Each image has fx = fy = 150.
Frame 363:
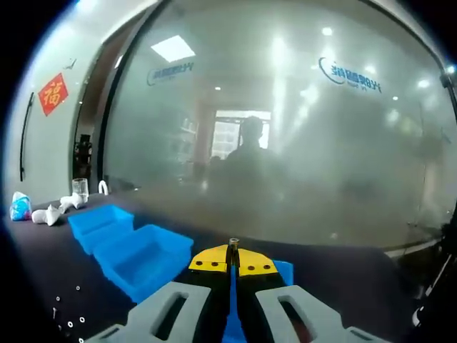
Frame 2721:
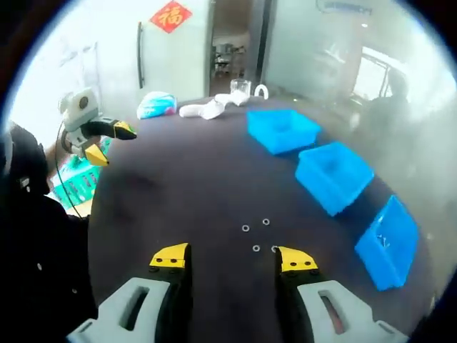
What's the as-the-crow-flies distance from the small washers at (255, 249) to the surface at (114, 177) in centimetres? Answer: 28.3
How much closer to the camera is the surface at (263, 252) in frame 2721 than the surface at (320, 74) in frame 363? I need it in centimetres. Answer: 14.1
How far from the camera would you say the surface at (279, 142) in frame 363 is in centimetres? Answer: 36.3
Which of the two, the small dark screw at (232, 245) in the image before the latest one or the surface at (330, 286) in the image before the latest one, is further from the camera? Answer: surface at (330, 286) in the image before the latest one
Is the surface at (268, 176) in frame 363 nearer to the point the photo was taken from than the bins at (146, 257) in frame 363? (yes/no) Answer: No
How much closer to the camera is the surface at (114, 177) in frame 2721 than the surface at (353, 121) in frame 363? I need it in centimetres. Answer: 7.9
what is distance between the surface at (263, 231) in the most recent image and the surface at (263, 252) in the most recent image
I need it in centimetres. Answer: 2.9
